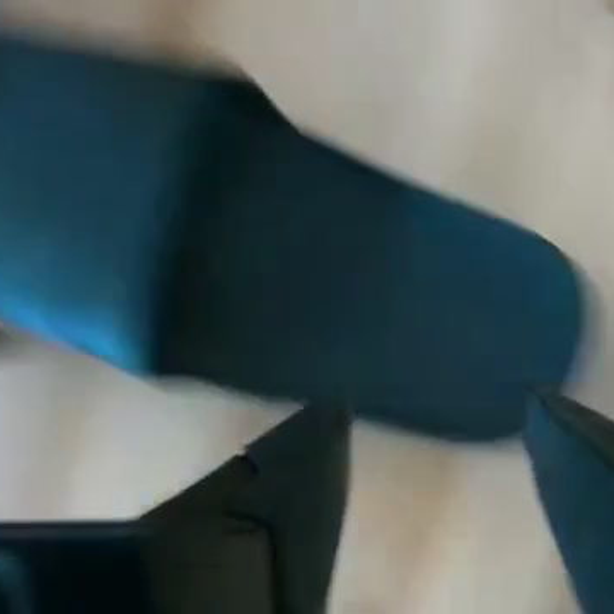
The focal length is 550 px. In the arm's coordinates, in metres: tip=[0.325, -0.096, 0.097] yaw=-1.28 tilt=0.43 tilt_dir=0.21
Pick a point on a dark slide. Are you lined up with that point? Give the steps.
Dark slide: pixel (53, 215)
Spot straight below the gripper: (408, 383)
Error right in the picture ≈ -0.114 m
Error up in the picture ≈ 0.055 m
Picture right, in the arm's axes = (cos(yaw), sin(yaw)) = (cos(-1.28), sin(-1.28)) = (0.287, -0.958)
Picture up, in the arm's axes = (-sin(yaw), cos(yaw)) = (0.958, 0.287)
Move = error right * picture right + error up * picture up = -0.114 * (0.287, -0.958) + 0.055 * (0.958, 0.287) = (0.020, 0.125) m
Goal = tip + move = (0.325, -0.096) + (0.020, 0.125) = (0.345, 0.029) m
Distance to move = sqrt(0.020^2 + 0.125^2) = 0.127 m
Lined up (within 0.02 m)? 0.127 >= 0.02, so no
